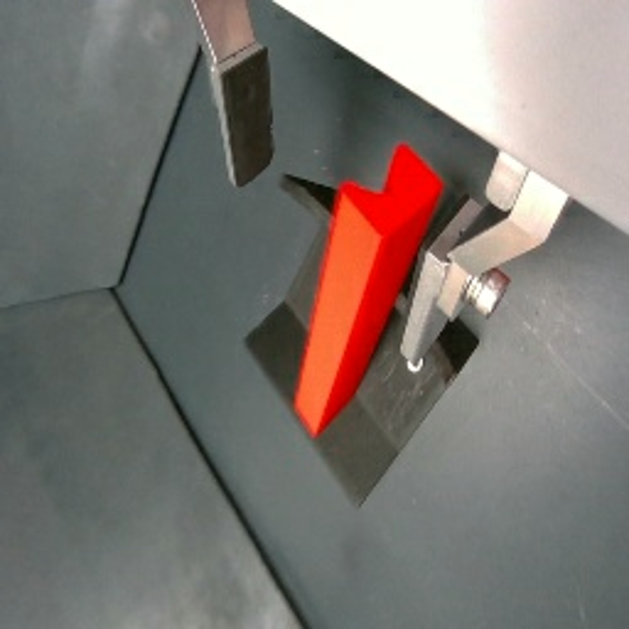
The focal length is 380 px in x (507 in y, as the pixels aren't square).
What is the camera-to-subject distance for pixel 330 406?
0.23m

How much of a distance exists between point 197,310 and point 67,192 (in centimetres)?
15.4

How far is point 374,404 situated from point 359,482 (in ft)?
0.14

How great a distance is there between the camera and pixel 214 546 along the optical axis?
333 millimetres

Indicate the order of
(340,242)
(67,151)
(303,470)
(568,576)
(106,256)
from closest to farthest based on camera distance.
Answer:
(340,242), (568,576), (303,470), (67,151), (106,256)

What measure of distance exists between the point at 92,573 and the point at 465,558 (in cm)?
30.2

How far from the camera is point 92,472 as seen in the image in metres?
0.35

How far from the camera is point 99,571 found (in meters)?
0.33

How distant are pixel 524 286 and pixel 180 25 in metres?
0.30

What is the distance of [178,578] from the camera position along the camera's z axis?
324 millimetres

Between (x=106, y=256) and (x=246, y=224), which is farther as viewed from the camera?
(x=106, y=256)

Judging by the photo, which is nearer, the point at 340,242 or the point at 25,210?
the point at 340,242

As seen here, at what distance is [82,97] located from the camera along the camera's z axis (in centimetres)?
33.3

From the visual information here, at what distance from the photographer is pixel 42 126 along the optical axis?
1.117 ft

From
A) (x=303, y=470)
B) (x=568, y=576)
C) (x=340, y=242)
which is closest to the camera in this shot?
(x=340, y=242)

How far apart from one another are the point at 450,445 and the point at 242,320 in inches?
7.16

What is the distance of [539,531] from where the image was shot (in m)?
0.23

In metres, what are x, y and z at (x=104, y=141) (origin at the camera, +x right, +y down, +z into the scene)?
(-0.186, -0.119, 0.349)

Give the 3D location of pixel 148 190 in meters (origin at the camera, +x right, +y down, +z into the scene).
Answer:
(-0.156, -0.091, 0.375)

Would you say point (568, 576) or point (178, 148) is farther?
point (178, 148)

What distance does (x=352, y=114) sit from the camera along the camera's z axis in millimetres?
265

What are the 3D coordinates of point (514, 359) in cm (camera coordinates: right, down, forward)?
(12.3, 2.0, 22.5)

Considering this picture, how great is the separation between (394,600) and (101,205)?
36.8 centimetres
